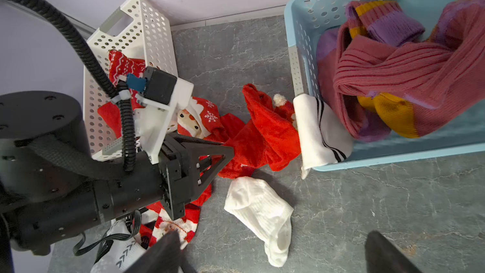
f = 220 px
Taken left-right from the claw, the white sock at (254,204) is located 24 mm left.
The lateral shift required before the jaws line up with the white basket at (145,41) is 244 mm left.
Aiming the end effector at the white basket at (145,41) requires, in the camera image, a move up.
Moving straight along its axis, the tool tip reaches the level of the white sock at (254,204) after 169 mm.
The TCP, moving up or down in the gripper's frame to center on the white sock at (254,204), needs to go 150 mm down.
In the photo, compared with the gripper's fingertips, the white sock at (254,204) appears higher.
